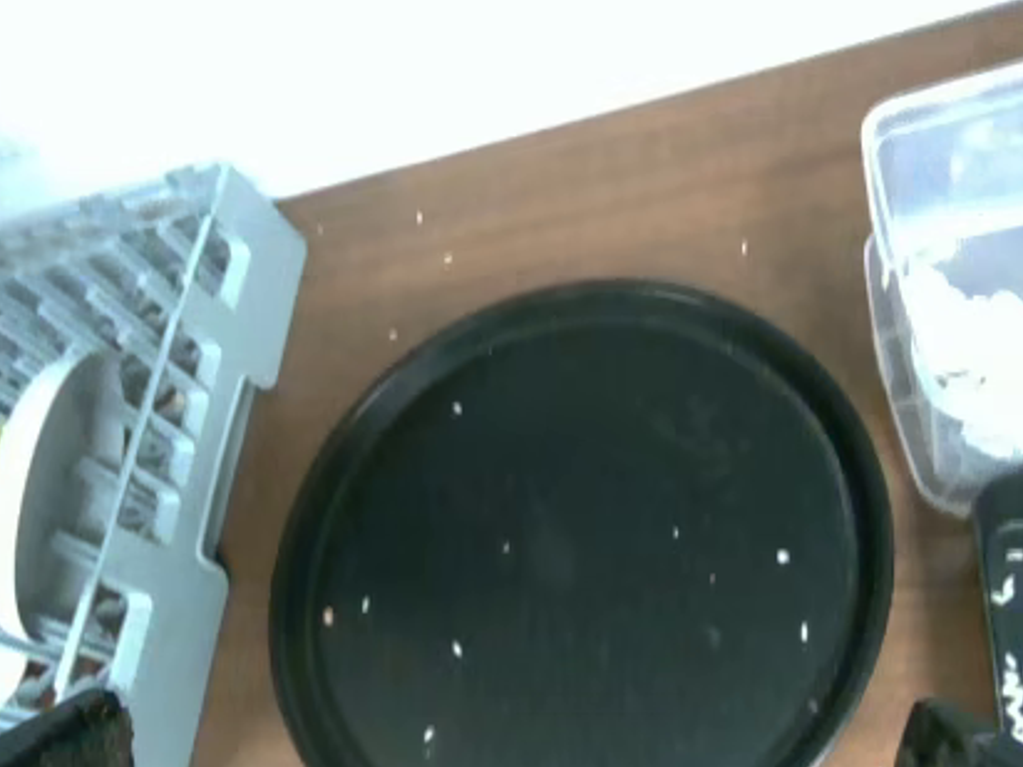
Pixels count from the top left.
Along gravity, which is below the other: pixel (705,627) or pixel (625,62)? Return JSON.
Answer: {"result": "pixel (705,627)"}
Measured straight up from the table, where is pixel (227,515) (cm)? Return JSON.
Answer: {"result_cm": 0}
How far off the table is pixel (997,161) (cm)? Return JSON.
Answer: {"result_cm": 4}
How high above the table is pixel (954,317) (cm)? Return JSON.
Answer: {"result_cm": 6}
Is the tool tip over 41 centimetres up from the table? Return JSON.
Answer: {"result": false}
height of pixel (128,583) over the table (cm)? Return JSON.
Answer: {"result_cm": 8}
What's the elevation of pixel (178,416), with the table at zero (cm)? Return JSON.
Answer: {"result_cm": 7}
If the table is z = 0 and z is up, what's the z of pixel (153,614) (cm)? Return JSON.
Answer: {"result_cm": 6}
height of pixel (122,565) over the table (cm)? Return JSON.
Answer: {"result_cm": 9}
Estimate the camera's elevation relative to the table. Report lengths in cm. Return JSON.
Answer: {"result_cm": 42}
